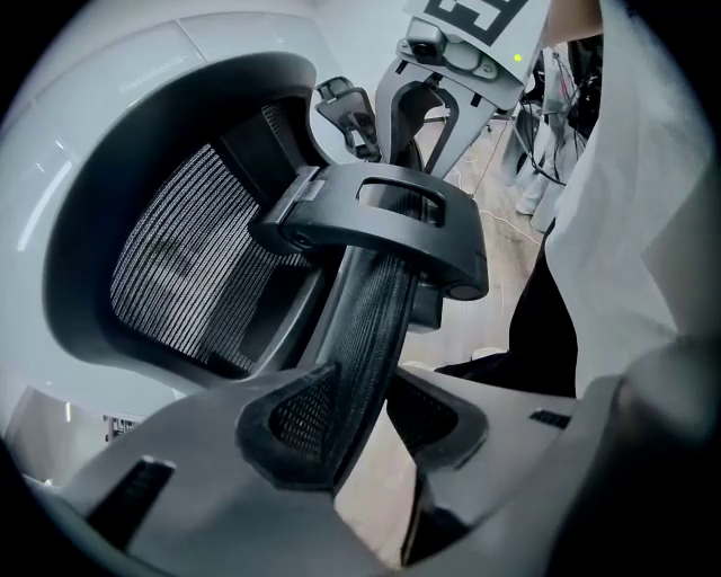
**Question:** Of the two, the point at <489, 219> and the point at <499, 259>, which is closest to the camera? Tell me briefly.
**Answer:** The point at <499, 259> is closer.

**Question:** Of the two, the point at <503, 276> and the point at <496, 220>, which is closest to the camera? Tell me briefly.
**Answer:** The point at <503, 276> is closer.

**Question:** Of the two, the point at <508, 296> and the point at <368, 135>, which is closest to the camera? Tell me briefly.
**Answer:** The point at <508, 296> is closer.

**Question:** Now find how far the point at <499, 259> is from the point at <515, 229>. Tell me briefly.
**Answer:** Roughly 30.8 centimeters.

